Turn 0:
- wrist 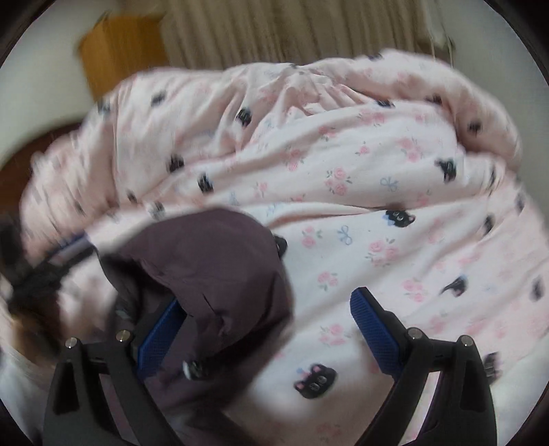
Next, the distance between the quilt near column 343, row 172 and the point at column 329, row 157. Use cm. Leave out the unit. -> 2.2
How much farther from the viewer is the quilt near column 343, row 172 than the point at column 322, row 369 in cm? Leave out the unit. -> 6.0
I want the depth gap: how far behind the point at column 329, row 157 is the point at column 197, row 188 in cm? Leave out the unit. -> 8.2
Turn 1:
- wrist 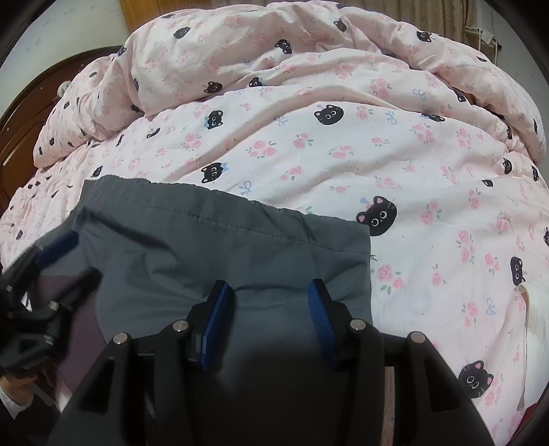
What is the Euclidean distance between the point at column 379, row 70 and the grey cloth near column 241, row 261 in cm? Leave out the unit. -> 27.8
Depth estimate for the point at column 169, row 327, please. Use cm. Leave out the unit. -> 7.1
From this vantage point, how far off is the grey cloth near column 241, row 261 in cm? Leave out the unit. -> 11.7
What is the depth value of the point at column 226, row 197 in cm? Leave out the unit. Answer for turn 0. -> 26.0
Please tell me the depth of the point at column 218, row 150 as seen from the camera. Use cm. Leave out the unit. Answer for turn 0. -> 29.1
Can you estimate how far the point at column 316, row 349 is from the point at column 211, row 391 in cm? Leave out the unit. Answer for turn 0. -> 9.3
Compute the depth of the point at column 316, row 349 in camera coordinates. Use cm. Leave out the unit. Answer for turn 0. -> 14.2
